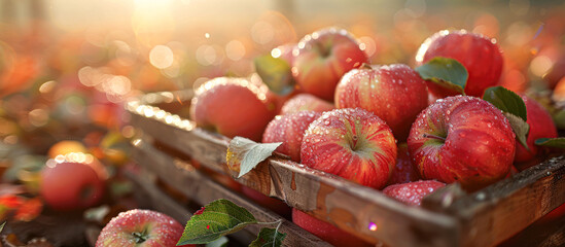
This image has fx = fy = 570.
what is distance of the red apple located at 462,142 to the camera
0.394 m
The green leaf located at 247,153: less than 0.3 m from camera? Write 1 for yes and 0 for no.
0
Who's closer to the camera, the surface at 205,114 or the leaf on apple located at 510,110?
The leaf on apple located at 510,110
Is the surface at 458,43 nearer the camera than the surface at 268,157 is? Write 1 for yes and 0 for no.
0
I'm wondering how far the surface at 205,114 is from the red apple located at 462,142.
0.271 m
What's the length of the vector from the green leaf located at 247,153 to the leaf on apple located at 510,110?
0.211 m
Let me know the depth of the surface at 453,153.
0.397 m
